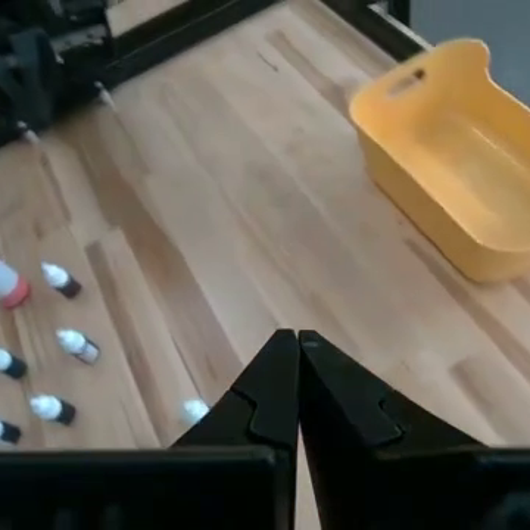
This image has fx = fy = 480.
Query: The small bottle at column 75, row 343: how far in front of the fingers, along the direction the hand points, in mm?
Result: Approximately 256 millimeters
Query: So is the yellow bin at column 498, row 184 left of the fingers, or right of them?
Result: Right
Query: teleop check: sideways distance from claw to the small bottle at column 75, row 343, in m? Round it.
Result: 0.16 meters to the left
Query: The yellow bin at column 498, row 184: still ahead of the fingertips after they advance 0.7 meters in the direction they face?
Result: No
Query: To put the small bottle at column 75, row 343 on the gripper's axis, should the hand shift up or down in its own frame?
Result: Down
